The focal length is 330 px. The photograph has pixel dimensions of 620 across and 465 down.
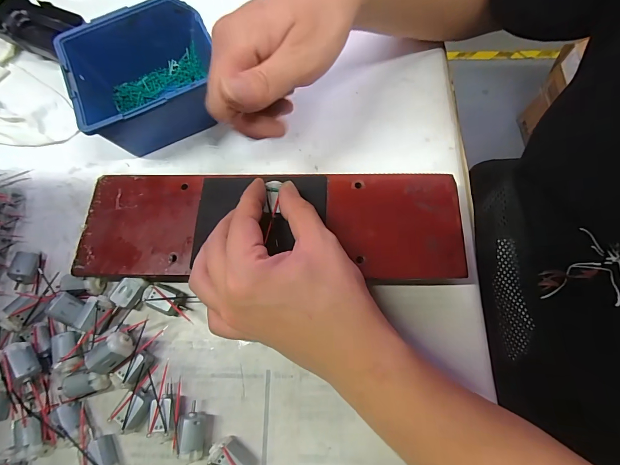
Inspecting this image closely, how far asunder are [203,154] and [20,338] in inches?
7.87

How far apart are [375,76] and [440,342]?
0.250 m

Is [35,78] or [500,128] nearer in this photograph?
[35,78]

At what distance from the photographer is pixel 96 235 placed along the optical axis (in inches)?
10.11

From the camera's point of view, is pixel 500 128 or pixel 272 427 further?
pixel 500 128

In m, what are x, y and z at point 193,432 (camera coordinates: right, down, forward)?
(-0.076, 0.131, 0.213)

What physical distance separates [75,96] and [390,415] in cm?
31.6

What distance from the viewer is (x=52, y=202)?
295 millimetres

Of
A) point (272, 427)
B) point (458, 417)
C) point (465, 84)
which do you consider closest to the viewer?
point (458, 417)

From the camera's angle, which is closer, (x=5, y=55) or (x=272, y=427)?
(x=272, y=427)

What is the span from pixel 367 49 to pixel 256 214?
22.2 centimetres

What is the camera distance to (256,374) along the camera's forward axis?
241mm

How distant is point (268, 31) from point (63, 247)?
246 mm

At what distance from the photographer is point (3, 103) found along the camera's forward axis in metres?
0.331

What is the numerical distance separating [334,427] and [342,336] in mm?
96

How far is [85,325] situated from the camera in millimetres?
236

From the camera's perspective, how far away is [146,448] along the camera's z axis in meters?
0.229

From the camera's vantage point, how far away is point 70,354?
230 millimetres

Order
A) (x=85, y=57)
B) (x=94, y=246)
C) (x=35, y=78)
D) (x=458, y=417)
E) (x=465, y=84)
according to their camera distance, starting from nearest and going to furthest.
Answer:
1. (x=458, y=417)
2. (x=94, y=246)
3. (x=85, y=57)
4. (x=35, y=78)
5. (x=465, y=84)

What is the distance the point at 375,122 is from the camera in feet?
1.003

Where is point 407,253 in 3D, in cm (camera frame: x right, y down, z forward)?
(7.1, 1.5, 23.7)

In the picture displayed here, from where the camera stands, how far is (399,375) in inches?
6.64

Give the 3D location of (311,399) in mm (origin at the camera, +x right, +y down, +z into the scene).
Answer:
(1, 118, 231)
